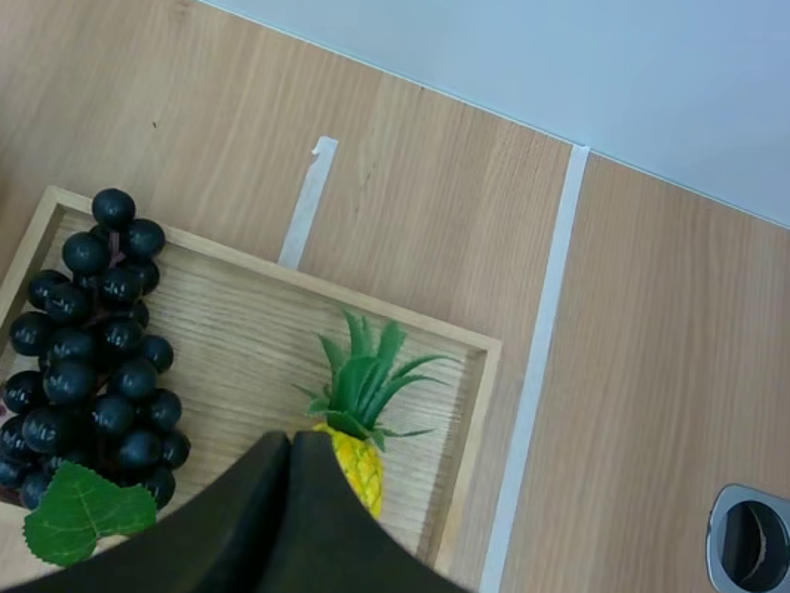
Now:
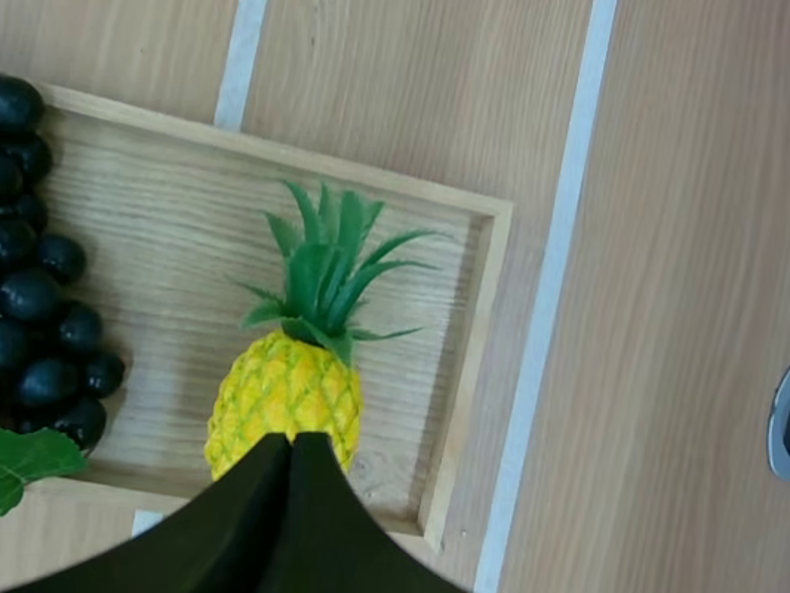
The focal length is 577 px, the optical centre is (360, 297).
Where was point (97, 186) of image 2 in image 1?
[186, 301]
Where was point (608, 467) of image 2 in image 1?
[575, 570]
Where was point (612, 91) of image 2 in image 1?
[575, 264]
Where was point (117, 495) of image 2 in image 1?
hidden
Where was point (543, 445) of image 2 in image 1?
[521, 545]
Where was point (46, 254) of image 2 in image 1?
[147, 349]
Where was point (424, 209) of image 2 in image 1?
[433, 341]
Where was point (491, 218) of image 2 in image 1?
[484, 352]
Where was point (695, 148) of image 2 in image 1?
[638, 312]
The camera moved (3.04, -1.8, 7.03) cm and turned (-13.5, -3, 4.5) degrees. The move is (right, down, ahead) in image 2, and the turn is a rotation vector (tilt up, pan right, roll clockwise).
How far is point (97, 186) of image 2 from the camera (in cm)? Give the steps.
Same point in image 1: (186, 301)
Lens distortion: small
Corrected for the turn = (186, 301) rotated by (13.5, 3, -4.5) degrees = (210, 177)
Parallax in x = 210 - 97 = 113 px
Pixels from centre = 210 - 360 = -150 px
Depth = (focal length × move right - pixels from centre × move ahead) / parallax = (577 × 3.04 - (-150) × 7.03) / 113 = (1754.08 - (-1054.5)) / 113 = 2808.58 / 113 = 24.9 cm
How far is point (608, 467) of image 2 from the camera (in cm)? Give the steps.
Same point in image 1: (575, 570)
Lens distortion: small
Corrected for the turn = (575, 570) rotated by (13.5, 3, -4.5) degrees = (607, 404)
Parallax in y = 404 - 467 = -63 px
Pixels from centre = 404 - 297 = 107 px
Depth = (focal length × move down - pixels from centre × move ahead) / parallax = (577 × (-1.8) - 107 × 7.03) / (-63) = (-1038.6 - 752.21) / (-63) = -1790.81 / (-63) = 28.4 cm
